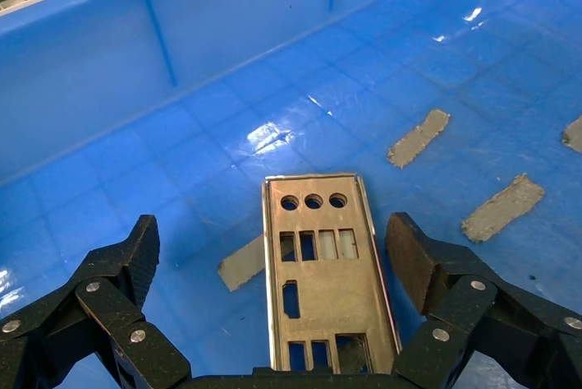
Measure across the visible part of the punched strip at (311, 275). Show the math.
Actual span ~ 5.0 cm
Edge pixels: (266, 278), (381, 271)
Apparent span = sqrt((381 - 266)**2 + (278 - 271)**2) = 115 px
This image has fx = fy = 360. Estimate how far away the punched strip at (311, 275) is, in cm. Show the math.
Depth = focal length * actual span / apparent span = 360 * 5.0 / 115 = 15.7 cm
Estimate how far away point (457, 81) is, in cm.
21.9
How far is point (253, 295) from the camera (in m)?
0.158
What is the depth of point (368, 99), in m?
0.218
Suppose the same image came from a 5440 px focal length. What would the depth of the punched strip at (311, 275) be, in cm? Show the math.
Depth = focal length * actual span / apparent span = 5440 * 5.0 / 115 = 236.5 cm
